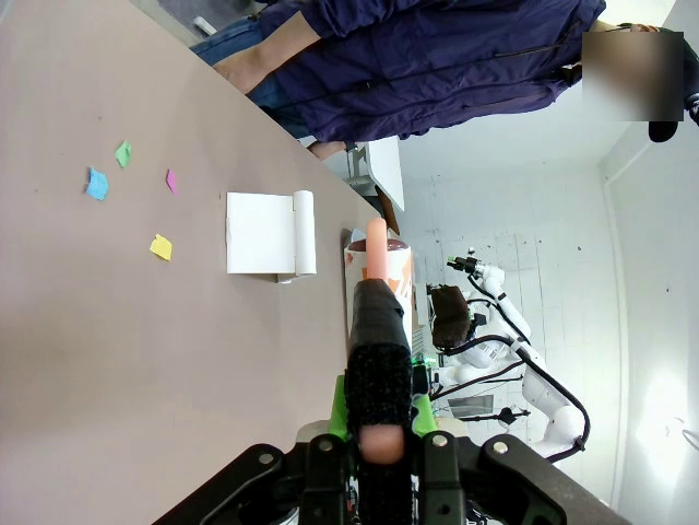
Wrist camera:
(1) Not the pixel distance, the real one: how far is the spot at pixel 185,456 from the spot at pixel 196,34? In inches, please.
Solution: 89.2 inches
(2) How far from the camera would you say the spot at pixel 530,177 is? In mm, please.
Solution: 3643 millimeters
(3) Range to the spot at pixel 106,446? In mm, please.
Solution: 262 millimeters
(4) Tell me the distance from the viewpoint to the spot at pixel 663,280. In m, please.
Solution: 2.430 meters
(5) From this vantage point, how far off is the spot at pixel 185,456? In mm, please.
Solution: 351 millimeters
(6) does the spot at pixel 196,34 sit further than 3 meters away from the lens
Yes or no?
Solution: No
